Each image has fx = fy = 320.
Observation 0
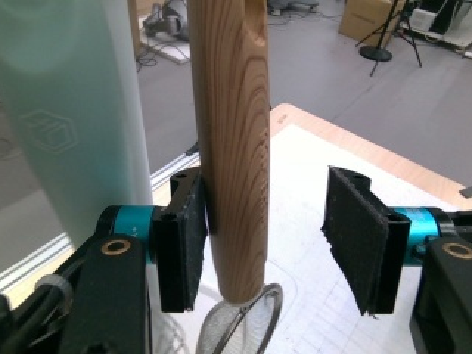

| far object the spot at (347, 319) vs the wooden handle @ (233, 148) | The spot at (347, 319). |
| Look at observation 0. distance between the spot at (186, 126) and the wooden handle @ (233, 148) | 1.69 m. |
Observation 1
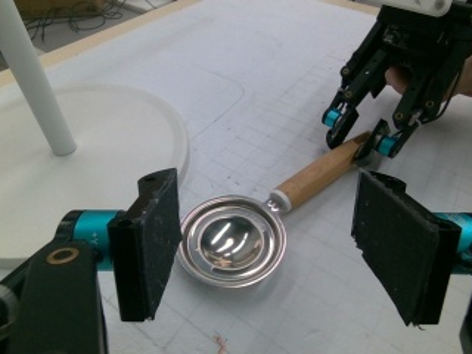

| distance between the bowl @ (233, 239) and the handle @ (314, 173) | 0.09 m. |
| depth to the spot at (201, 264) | 0.20 m. |
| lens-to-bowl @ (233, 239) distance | 0.22 m. |
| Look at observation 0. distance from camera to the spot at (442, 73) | 2.51 m. |
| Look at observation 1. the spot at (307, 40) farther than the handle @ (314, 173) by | 0.21 m. |
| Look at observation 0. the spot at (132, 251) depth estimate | 0.07 m. |
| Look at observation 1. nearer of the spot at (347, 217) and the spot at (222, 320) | The spot at (222, 320). |
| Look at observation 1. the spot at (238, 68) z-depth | 0.40 m. |
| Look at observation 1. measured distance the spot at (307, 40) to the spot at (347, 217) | 0.31 m. |
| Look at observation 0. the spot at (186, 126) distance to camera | 1.73 m. |
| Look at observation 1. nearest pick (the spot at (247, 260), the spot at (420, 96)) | The spot at (247, 260). |
